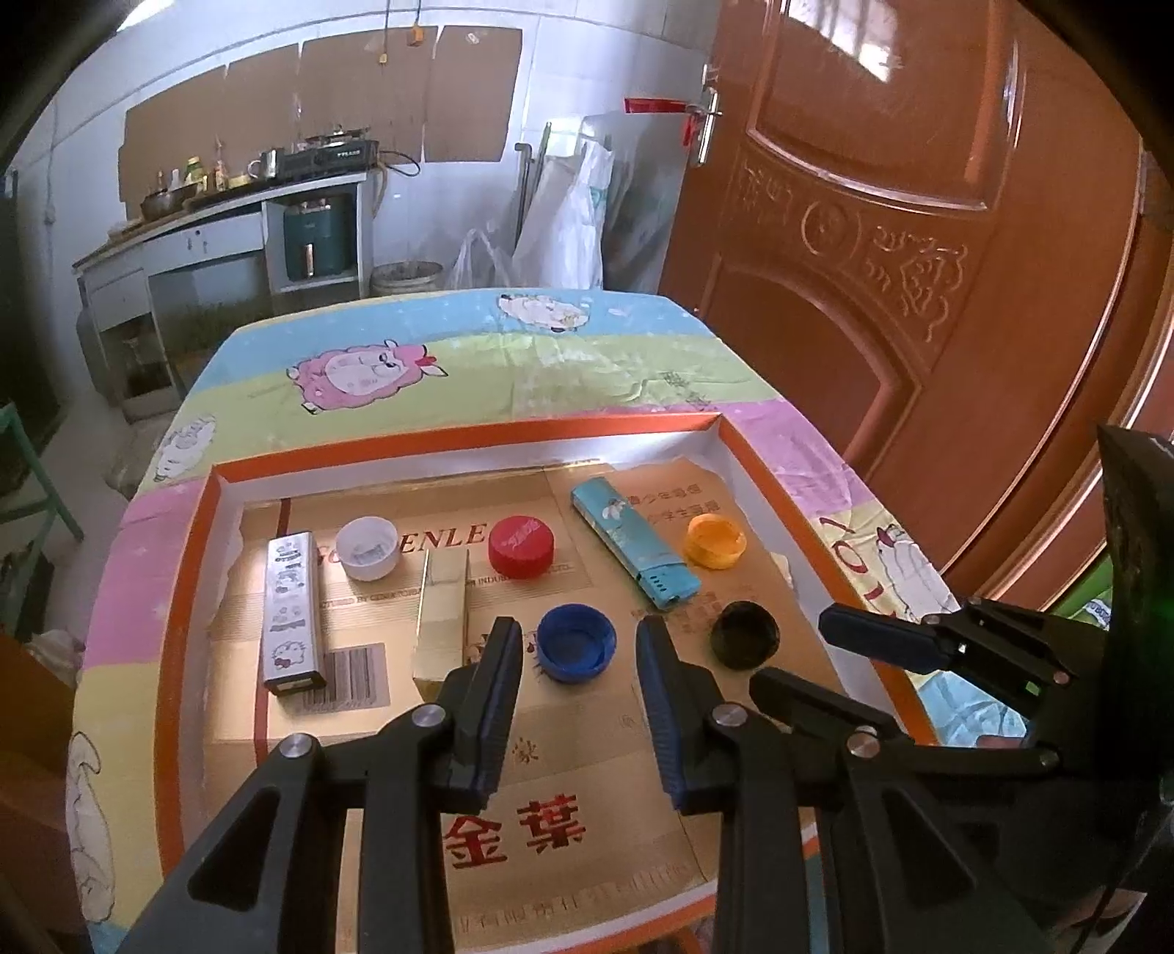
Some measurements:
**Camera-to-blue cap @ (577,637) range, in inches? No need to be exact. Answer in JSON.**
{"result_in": 7}

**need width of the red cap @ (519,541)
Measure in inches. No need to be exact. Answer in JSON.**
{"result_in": 1}

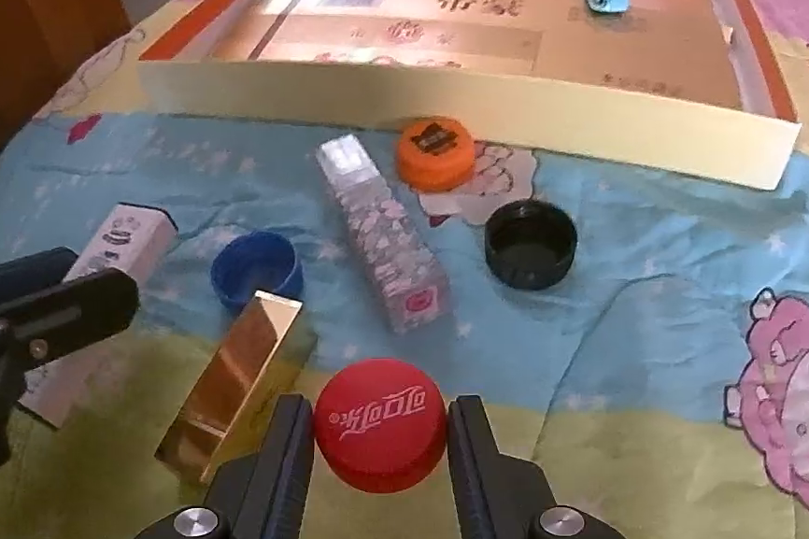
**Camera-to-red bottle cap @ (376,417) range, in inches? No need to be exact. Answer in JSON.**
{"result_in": 5}

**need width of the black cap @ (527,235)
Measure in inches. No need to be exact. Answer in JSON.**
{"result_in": 1}

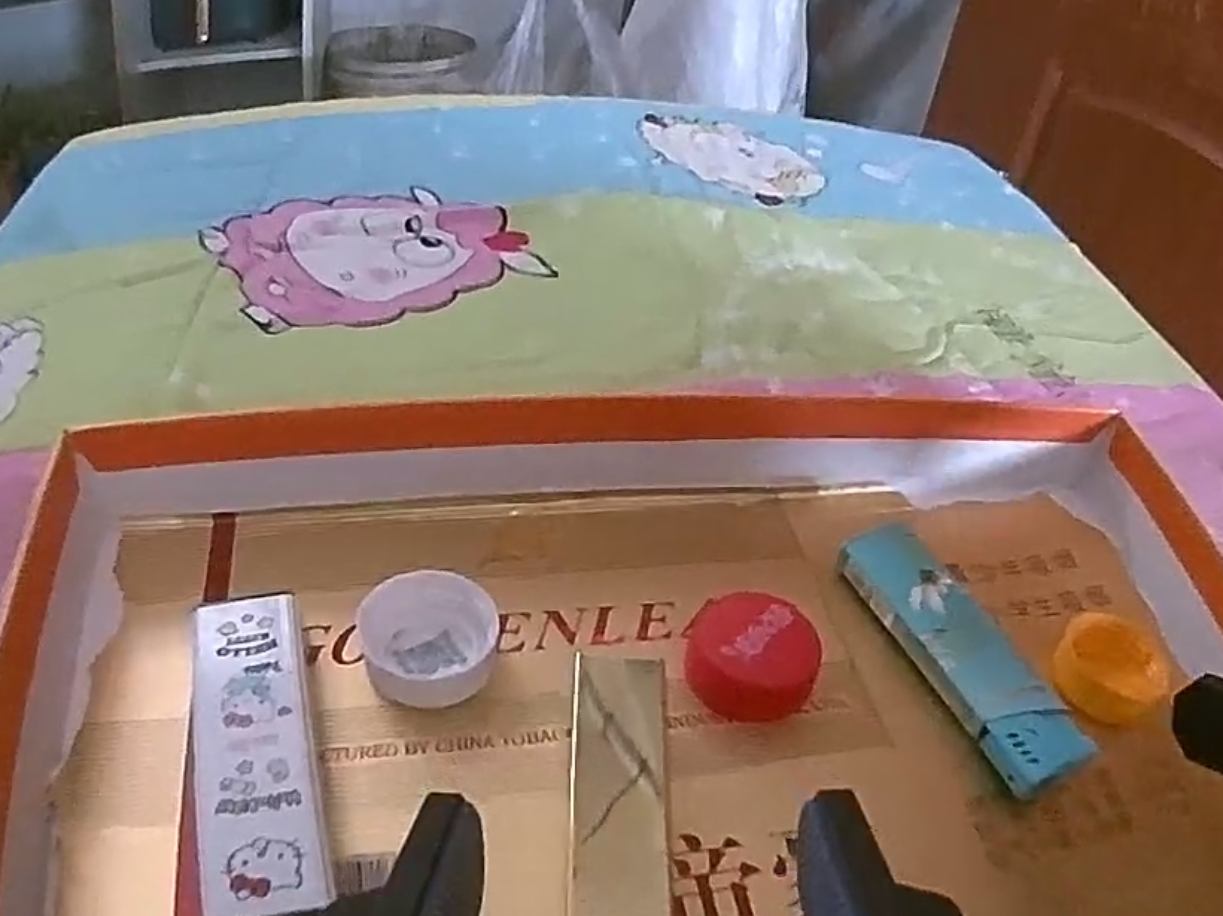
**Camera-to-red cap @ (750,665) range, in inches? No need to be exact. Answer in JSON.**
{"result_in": 8}

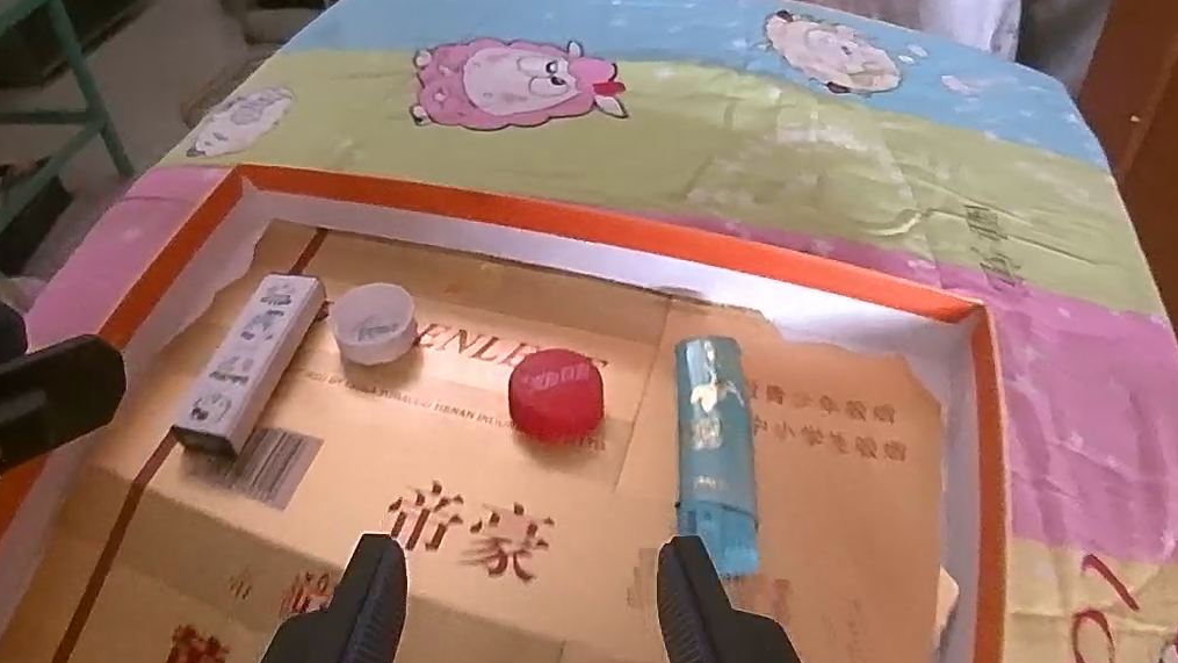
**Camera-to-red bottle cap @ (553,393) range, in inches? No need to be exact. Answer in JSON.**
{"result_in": 9}

